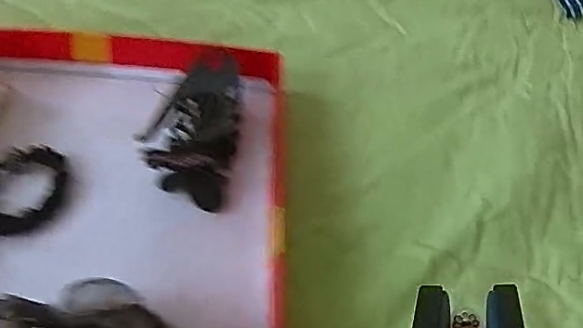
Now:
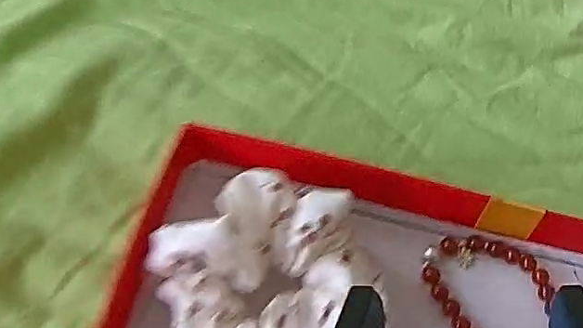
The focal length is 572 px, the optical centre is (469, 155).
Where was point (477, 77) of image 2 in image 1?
out of view
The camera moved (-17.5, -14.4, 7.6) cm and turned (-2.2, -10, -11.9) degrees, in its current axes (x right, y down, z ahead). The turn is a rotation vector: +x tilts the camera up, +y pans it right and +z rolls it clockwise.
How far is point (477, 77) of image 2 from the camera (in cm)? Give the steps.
Same point in image 1: out of view, so can't triangulate
Estimated depth ≈ 30.3 cm
